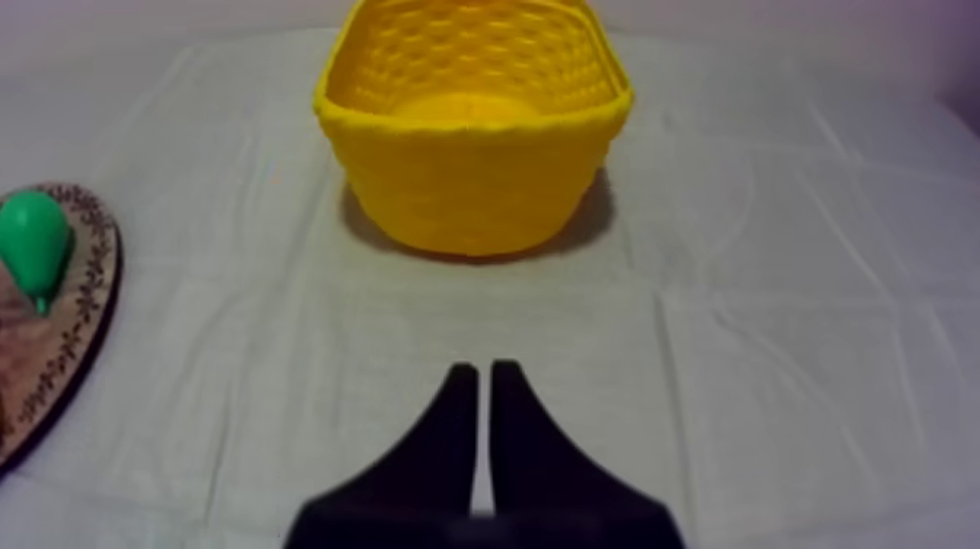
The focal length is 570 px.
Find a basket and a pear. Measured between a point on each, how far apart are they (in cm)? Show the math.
Basket: at (474, 130), depth ≈ 25.9 cm
Pear: at (32, 241), depth ≈ 27.7 cm
Difference in the image plane ≈ 30.1 cm
Depth difference = 27.7 − 25.9 = 1.8 cm
Distance = √(difference in the image plane² + depth difference²) = √(30.1² + 1.8²) = 30.2 cm
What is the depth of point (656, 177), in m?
0.398
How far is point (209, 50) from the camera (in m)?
0.525
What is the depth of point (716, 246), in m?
0.356
